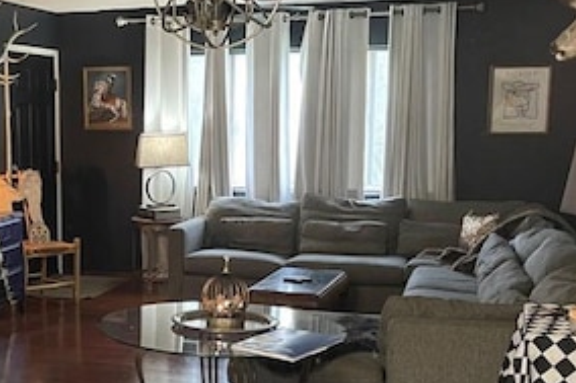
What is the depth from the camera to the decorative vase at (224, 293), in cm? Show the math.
Edges: (229, 256), (214, 329)
True span parallel to the image plane ≈ 28.0 cm
Apparent span = sqrt((229 - 214)^2 + (329 - 256)^2) = 75 px
Focal length ≈ 960 px
Distance = focal length * true span / apparent span = 960 * 28.0 / 75 = 358.4 cm
